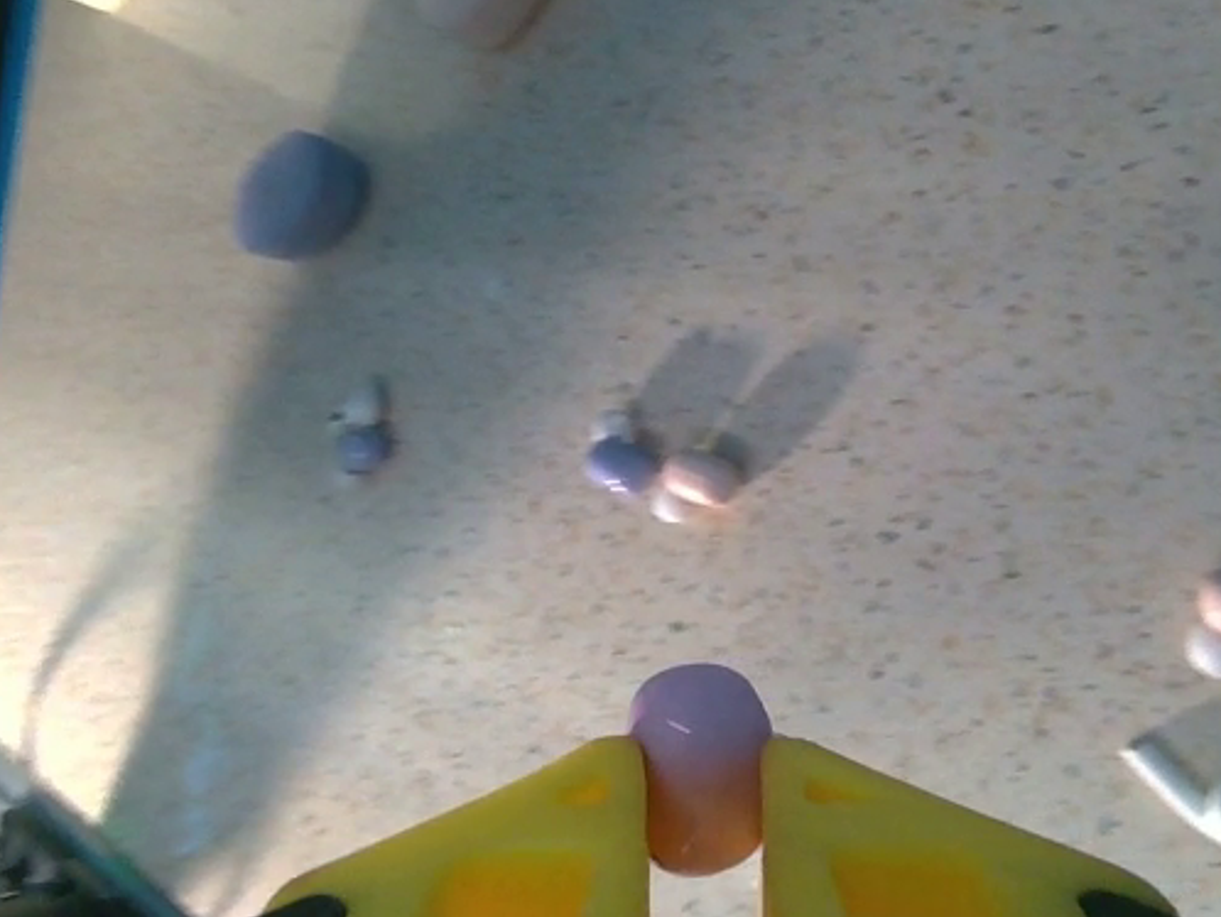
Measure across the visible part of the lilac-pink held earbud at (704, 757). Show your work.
Real size: about 2.0 cm
Opposite edges: (688, 666), (725, 869)
Size in pixels = sqrt((725 - 688)^2 + (869 - 666)^2) = 206 px
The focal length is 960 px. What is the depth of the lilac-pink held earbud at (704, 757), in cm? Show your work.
Distance from the camera = focal length * real size / size in pixels = 960 * 2.0 / 206 = 9.3 cm
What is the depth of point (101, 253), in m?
0.517
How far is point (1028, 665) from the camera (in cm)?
22.2
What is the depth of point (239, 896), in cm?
39.3
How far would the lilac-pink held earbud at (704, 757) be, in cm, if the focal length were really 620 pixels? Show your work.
Distance from the camera = focal length * real size / size in pixels = 620 * 2.0 / 206 = 6.0 cm
